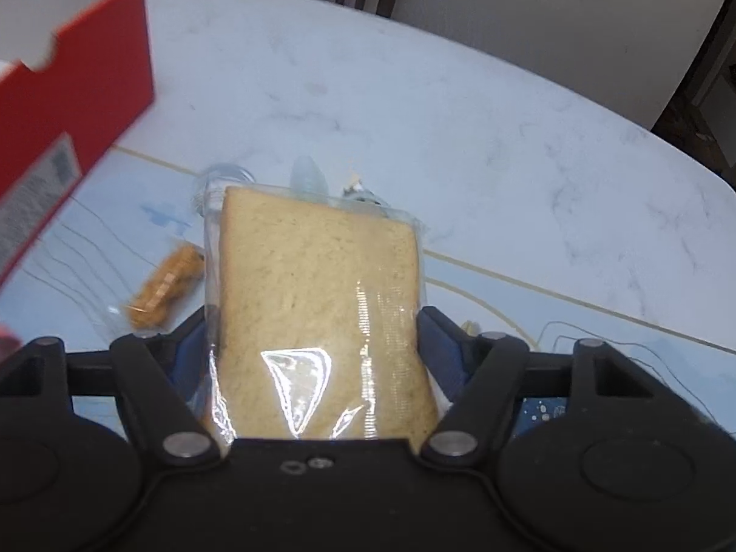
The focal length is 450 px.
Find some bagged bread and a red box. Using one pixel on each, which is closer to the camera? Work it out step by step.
Bagged bread: at (316, 288), depth ≈ 13.9 cm
Red box: at (56, 45), depth ≈ 20.9 cm
Comparison: 13.9 < 20.9
Closer to the camera: bagged bread
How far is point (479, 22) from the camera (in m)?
1.054
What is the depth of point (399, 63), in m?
0.425
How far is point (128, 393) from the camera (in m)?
0.069
